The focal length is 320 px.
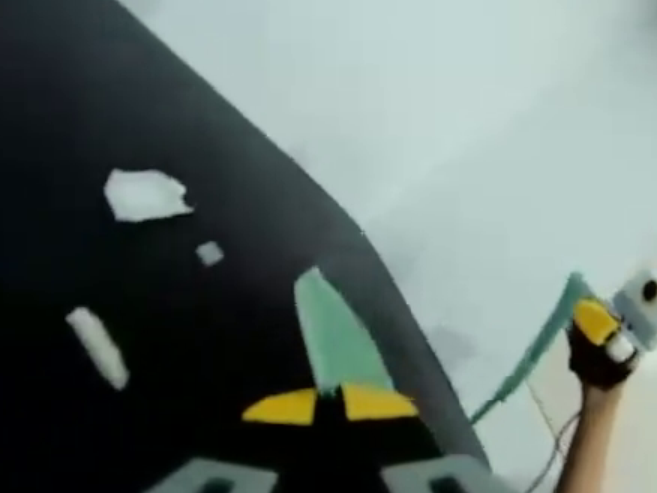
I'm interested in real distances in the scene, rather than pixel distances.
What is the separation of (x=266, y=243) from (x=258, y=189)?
0.088 meters

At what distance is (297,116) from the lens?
1.676 feet

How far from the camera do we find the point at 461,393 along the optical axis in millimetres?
580

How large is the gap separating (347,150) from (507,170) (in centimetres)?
42.8

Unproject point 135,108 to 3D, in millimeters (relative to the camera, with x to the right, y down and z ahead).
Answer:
(-142, -100, 183)

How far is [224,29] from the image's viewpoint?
13.50 inches

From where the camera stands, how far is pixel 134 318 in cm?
10.3

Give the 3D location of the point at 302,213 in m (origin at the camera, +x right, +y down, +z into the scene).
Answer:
(-0.035, -0.044, 0.416)

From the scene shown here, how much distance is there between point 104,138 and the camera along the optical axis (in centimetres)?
13.6

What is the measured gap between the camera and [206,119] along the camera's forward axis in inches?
11.88

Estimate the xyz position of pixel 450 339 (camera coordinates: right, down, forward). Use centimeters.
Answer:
(26.9, 20.7, 63.8)

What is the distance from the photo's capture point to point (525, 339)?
557 mm

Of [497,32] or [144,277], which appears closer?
[144,277]

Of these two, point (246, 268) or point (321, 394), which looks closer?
point (321, 394)

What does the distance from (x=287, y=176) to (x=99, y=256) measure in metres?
0.383

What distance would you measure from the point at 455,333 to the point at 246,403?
61.4 cm

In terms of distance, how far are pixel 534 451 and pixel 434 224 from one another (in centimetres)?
60.1

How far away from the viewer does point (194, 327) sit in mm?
130

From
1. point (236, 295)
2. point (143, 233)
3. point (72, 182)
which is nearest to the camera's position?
point (72, 182)

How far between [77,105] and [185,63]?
0.295 m

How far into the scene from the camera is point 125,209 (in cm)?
13.0

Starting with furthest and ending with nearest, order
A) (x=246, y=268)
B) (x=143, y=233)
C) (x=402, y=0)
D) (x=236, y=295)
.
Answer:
(x=402, y=0)
(x=246, y=268)
(x=236, y=295)
(x=143, y=233)

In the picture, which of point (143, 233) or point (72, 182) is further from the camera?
point (143, 233)
